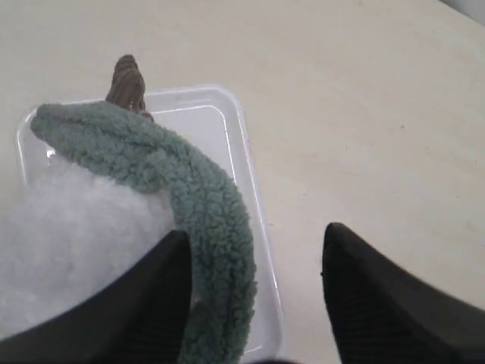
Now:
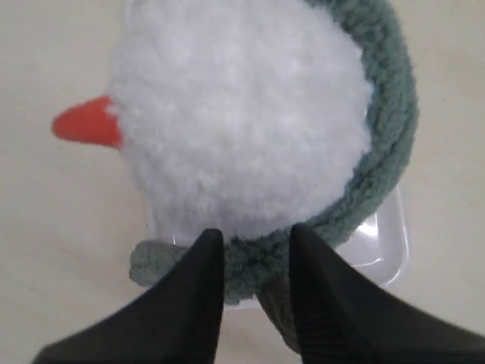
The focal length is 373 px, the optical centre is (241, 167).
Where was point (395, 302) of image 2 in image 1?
on the gripper
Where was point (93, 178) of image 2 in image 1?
out of view
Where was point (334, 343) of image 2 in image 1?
on the gripper
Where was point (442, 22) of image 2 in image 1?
[293, 132]
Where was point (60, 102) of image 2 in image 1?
out of view
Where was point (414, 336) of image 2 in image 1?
on the gripper
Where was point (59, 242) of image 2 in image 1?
out of view
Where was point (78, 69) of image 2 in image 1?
out of view
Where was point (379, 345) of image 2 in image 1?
on the gripper
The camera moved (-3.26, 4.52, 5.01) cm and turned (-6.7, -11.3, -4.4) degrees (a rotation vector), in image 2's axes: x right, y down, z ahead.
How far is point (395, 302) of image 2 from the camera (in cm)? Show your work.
Match in image 1: it moves with the camera, so can't triangulate
Estimated depth ≈ 7.2 cm
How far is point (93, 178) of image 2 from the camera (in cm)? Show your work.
Match in image 1: out of view, so can't triangulate
Estimated depth ≈ 28.9 cm
